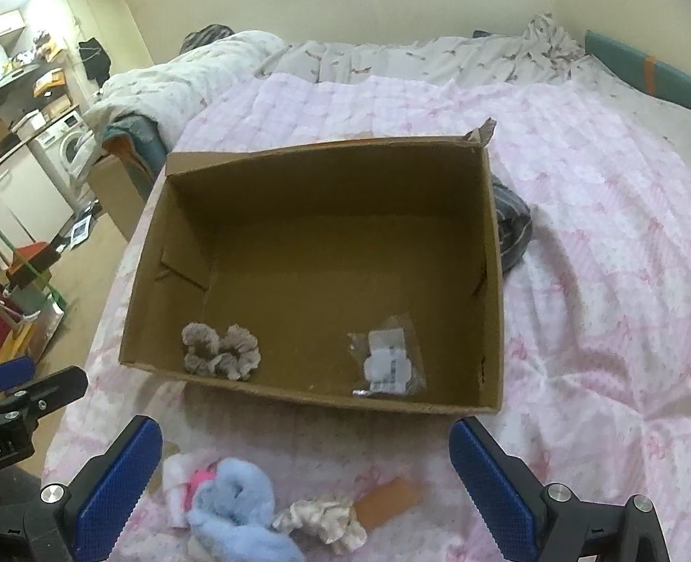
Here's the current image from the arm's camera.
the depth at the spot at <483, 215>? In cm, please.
23.2 cm or so.
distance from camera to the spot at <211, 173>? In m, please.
I'd estimate 0.284 m.
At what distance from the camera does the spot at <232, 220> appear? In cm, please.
It's about 36.5 cm away.
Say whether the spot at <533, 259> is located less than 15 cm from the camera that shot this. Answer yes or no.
No
